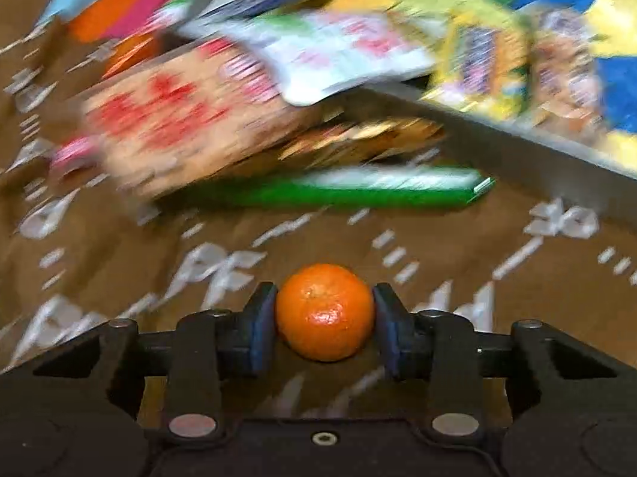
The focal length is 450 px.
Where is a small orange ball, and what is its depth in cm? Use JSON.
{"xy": [324, 306], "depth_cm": 12.2}
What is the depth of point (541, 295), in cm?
15.1
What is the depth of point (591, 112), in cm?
18.0
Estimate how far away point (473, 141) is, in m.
0.189
